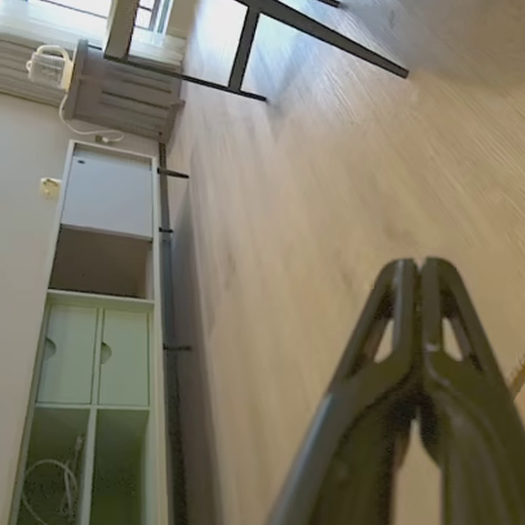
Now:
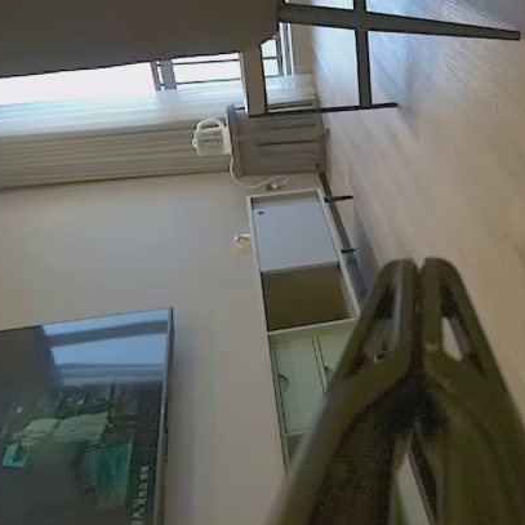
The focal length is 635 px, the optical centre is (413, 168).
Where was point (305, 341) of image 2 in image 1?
[89, 310]
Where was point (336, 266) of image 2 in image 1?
[147, 242]
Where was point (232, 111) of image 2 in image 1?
[84, 47]
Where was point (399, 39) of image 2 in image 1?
[288, 36]
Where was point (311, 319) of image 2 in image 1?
[103, 289]
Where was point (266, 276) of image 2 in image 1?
[66, 230]
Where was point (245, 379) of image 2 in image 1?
[1, 335]
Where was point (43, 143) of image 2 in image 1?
out of view
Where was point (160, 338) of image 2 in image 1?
out of view
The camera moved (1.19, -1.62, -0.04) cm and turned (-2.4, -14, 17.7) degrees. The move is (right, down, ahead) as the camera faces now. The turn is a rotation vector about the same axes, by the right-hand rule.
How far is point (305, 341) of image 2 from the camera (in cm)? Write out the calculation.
Same point in image 1: (89, 310)
Lens distortion: small
Without the rotation = (89, 310) rotated by (2.4, 14, -17.7) degrees = (314, 334)
Parallax in x = 314 - 305 = 9 px, too small to triangulate
Depth by eye ≈ 226.6 cm
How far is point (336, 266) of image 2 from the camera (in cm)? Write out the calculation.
Same point in image 1: (147, 242)
Lens distortion: small
Without the rotation = (147, 242) rotated by (2.4, 14, -17.7) degrees = (342, 261)
Parallax in x = 342 - 336 = 6 px, too small to triangulate
Depth by eye ≈ 256.7 cm
